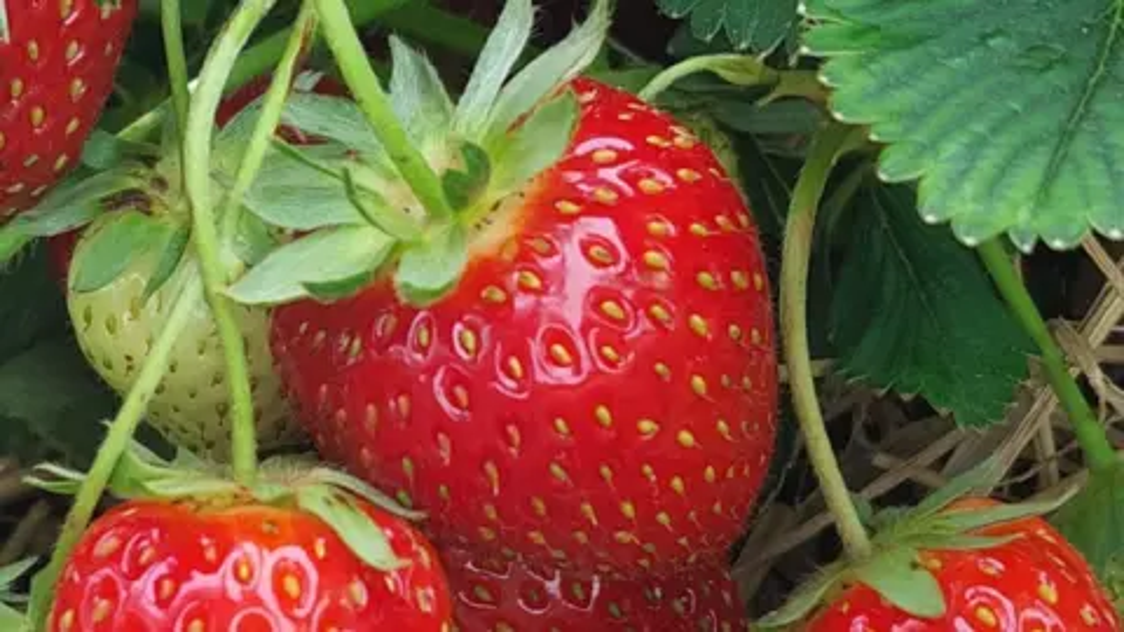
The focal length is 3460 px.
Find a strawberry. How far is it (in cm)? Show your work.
Location: (200, 347)
Endpoints: (153, 188), (204, 455)
Size in the image = √((204 − 153)² + (455 − 188)²) = 272 px
True size ≈ 2.5 cm
Depth = focal length × true size ÷ size in the image = 3460 × 2.5 ÷ 272 = 31.8 cm
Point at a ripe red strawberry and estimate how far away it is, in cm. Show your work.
Location: (563, 356)
Endpoints: (352, 469), (759, 258)
Size in the image = √((759 − 352)² + (469 − 258)²) = 458 px
True size ≈ 3.8 cm
Depth = focal length × true size ÷ size in the image = 3460 × 3.8 ÷ 458 = 28.7 cm
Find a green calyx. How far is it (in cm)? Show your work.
Location: (230, 495)
Endpoints: (38, 466), (417, 518)
Size in the image = √((417 − 38)² + (518 − 466)²) = 383 px
True size ≈ 3.0 cm
Depth = focal length × true size ÷ size in the image = 3460 × 3.0 ÷ 383 = 27.1 cm
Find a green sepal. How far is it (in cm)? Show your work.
Location: (312, 265)
Endpoints: (228, 293), (389, 237)
Size in the image = √((389 − 228)² + (293 − 237)²) = 170 px
True size ≈ 1.4 cm
Depth = focal length × true size ÷ size in the image = 3460 × 1.4 ÷ 170 = 28.5 cm
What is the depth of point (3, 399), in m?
0.362
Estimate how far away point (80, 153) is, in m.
0.307
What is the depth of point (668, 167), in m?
0.292
